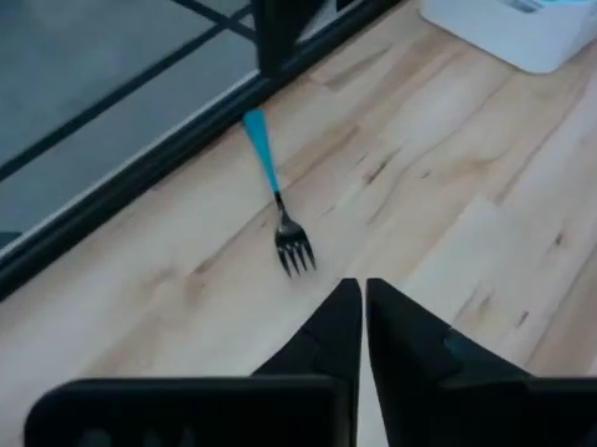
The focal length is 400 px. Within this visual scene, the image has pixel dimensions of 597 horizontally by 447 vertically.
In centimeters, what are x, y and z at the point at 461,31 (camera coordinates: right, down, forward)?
(18.5, -21.8, 44.5)

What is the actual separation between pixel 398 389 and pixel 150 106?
6.120 feet

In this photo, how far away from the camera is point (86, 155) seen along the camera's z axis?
162.9 centimetres

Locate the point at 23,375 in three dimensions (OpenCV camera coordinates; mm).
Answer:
(-195, 108, 296)

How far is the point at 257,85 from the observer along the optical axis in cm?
41.8

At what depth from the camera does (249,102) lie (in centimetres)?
41.2

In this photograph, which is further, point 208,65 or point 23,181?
point 208,65

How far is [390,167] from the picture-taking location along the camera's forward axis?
363mm

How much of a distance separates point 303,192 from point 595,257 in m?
0.239

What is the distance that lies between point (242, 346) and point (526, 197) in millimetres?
262

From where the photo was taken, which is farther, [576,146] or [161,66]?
[161,66]

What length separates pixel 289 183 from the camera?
0.363 metres

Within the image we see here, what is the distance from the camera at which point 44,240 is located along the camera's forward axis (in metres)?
0.336

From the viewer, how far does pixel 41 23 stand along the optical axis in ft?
7.200

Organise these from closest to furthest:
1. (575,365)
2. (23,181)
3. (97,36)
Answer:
(575,365)
(23,181)
(97,36)

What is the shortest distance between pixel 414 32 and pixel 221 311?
38.4 centimetres

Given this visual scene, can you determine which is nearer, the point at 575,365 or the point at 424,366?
the point at 424,366

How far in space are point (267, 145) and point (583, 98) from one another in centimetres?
32.0

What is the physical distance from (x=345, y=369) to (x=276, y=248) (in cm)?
27.1

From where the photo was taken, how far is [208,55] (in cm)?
190.5

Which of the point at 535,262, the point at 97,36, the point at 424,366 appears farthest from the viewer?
the point at 97,36

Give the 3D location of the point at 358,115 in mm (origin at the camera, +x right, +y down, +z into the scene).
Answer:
(60, -109, 402)

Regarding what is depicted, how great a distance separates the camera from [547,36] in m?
0.375
